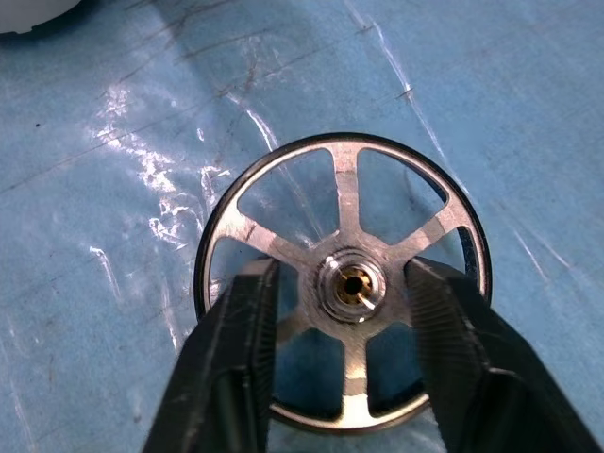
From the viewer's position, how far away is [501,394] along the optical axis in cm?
6.1

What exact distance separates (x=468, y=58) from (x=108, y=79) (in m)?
0.146

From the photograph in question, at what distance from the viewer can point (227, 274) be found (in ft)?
0.410

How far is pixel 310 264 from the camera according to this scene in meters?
0.097

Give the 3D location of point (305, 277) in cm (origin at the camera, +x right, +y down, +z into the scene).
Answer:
(0.2, 1.3, 9.6)

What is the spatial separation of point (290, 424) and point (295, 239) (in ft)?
0.187

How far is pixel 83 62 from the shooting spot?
0.145 m

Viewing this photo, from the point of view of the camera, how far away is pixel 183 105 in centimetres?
14.2

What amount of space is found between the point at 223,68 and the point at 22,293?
10.7 cm

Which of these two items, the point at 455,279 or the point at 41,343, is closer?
the point at 455,279

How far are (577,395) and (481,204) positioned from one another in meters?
0.068

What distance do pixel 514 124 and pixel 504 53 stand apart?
1.39 inches

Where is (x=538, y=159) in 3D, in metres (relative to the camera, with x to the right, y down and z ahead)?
(0.092, -0.026, 0.140)

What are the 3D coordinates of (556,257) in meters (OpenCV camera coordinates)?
(0.091, 0.010, 0.129)

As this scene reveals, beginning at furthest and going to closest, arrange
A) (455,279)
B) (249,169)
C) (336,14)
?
(336,14) → (249,169) → (455,279)

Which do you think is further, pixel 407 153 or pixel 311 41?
pixel 311 41

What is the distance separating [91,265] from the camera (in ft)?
0.399

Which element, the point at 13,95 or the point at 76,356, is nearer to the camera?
the point at 76,356

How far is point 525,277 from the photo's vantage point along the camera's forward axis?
127 millimetres

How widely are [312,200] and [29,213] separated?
98mm

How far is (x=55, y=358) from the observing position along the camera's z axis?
0.113m

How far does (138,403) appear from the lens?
0.362ft

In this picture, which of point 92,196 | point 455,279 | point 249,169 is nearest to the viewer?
point 455,279
